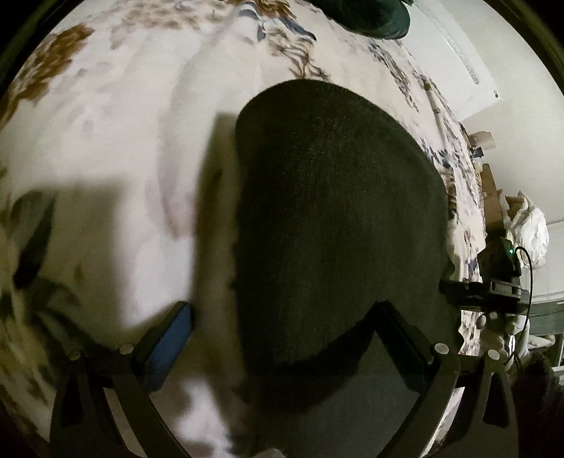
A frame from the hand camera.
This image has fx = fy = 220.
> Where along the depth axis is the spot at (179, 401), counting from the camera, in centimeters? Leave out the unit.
7.4
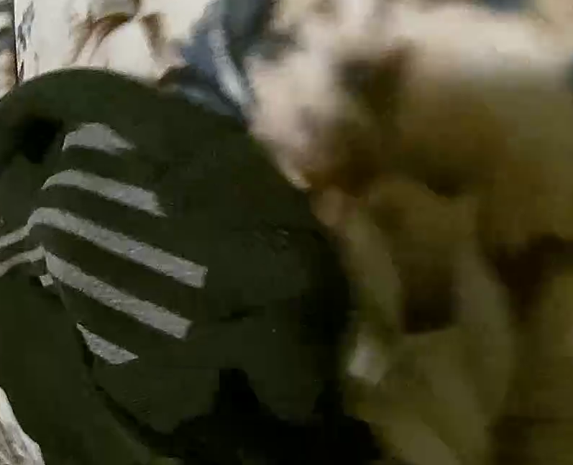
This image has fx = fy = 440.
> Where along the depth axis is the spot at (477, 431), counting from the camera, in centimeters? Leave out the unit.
9.6
